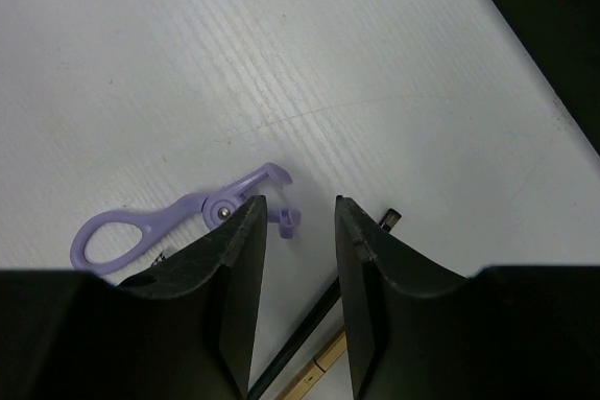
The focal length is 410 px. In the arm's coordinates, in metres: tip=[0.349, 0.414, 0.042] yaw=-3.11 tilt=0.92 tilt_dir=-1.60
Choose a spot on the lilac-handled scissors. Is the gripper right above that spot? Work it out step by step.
Lilac-handled scissors: at (172, 212)
Spot straight below the gripper: (294, 199)
Error right in the picture ≈ -0.053 m
Error up in the picture ≈ -0.005 m
Picture right, in the arm's axes = (cos(yaw), sin(yaw)) = (cos(-3.11), sin(-3.11)) = (-1.000, -0.032)
Picture up, in the arm's axes = (-sin(yaw), cos(yaw)) = (0.032, -1.000)
Move = error right × picture right + error up × picture up = -0.053 × (-1.000, -0.032) + (-0.005) × (0.032, -1.000) = (0.053, 0.007) m
Goal = tip + move = (0.349, 0.414) + (0.053, 0.007) = (0.402, 0.421) m
Length of the move = √(0.053² + 0.007²) = 0.053 m
Lined up (within 0.02 m)? 0.053 ≥ 0.02, so no
